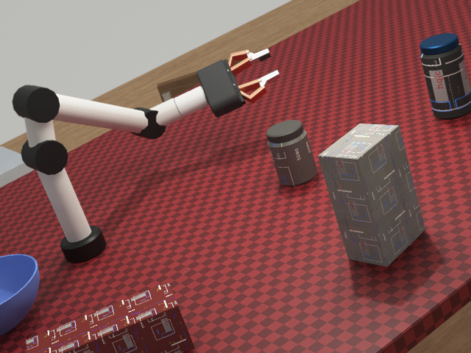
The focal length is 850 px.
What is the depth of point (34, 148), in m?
1.37
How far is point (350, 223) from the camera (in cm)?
114.9
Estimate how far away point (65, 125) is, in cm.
560.1
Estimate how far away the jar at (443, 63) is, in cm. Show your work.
True span ≈ 15.1 cm
Opposite edges: (437, 34), (455, 118)
Apparent span = √((455 - 437)² + (118 - 34)²) = 86 px
Depth = focal length · true span / apparent span = 850 · 15.1 / 86 = 149.2 cm
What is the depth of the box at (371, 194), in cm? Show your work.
True span ≈ 19.2 cm
Opposite edges: (355, 127), (389, 264)
Apparent span = √((389 - 355)² + (264 - 127)²) = 141 px
Depth = focal length · true span / apparent span = 850 · 19.2 / 141 = 115.7 cm
